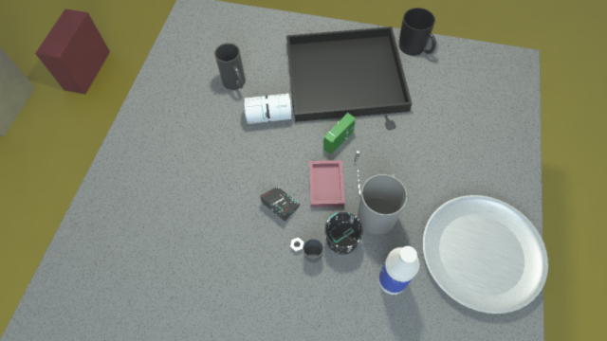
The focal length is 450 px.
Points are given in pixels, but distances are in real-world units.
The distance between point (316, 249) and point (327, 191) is 14.4 cm.
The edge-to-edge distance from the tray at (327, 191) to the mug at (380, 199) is 3.3 cm.
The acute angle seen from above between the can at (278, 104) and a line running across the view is 7°.
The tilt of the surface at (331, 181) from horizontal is 0°.
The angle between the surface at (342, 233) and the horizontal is 0°.
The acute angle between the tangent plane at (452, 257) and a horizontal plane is 0°.
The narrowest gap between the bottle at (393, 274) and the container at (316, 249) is 12.8 cm.
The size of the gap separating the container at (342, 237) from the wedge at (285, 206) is 9.0 cm.
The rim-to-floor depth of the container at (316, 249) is 3.9 cm.
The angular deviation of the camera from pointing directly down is 28°.
